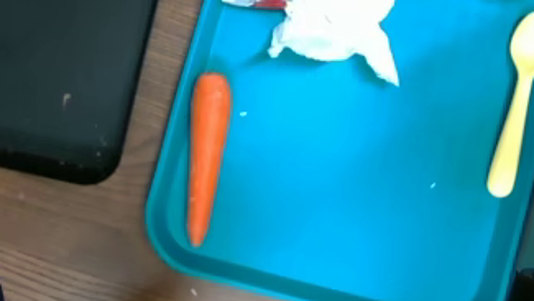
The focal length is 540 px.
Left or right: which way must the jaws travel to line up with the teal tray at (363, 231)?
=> right
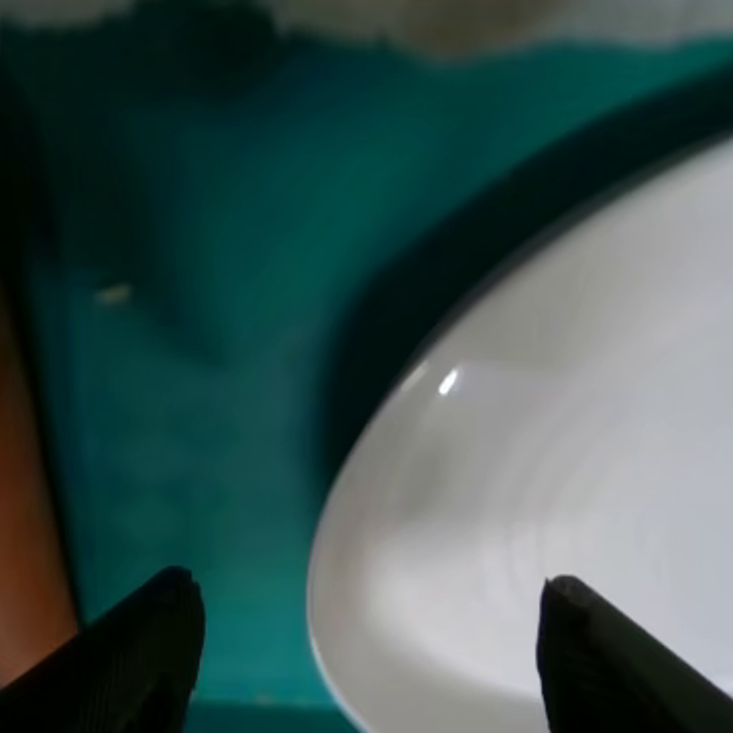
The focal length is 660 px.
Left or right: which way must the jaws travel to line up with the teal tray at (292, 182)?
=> left
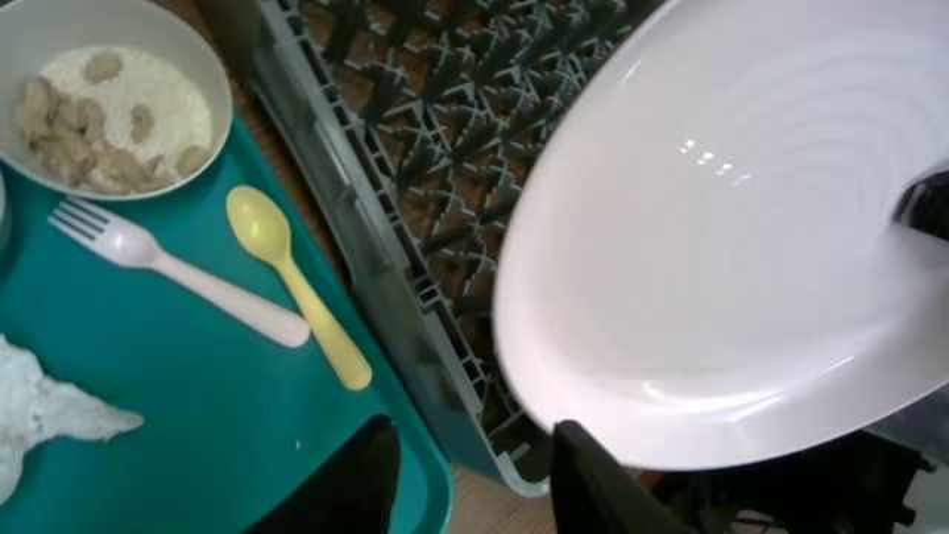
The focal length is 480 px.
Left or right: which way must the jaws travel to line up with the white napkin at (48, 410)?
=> left
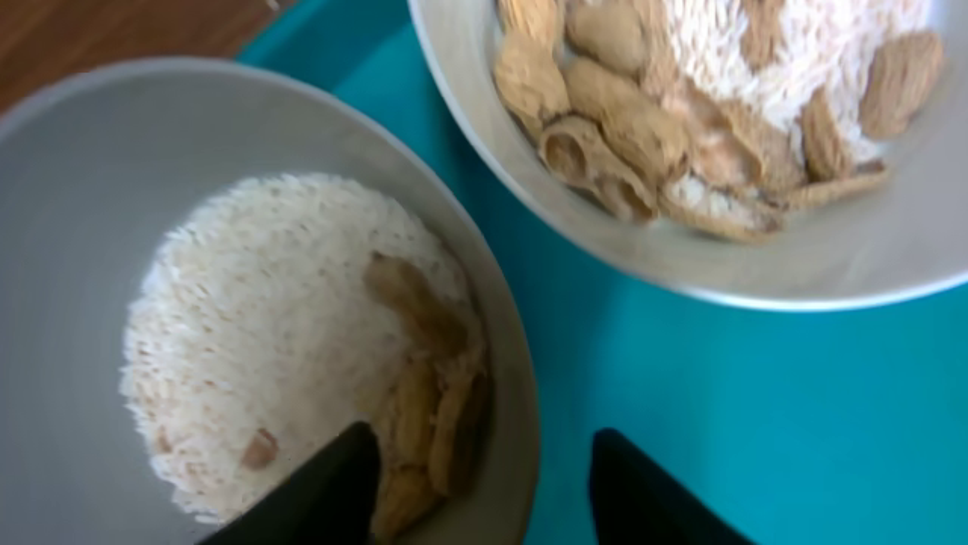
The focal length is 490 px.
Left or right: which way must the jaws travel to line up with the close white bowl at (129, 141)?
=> left
